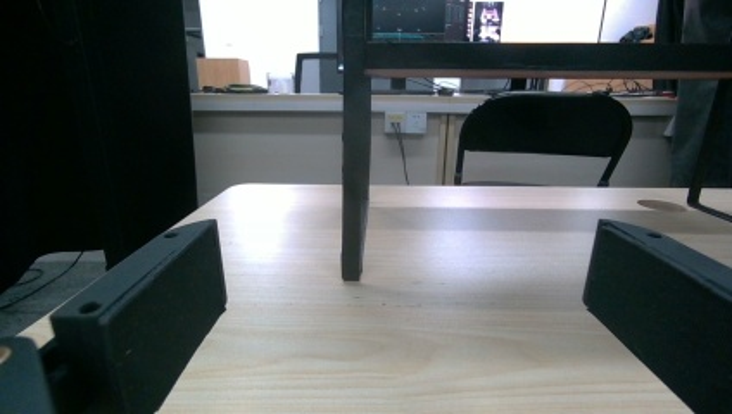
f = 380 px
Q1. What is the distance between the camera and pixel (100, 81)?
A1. Approximately 45.8in.

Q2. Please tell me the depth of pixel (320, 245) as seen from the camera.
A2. Approximately 14.3in.

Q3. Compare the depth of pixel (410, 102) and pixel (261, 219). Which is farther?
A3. Pixel (410, 102).

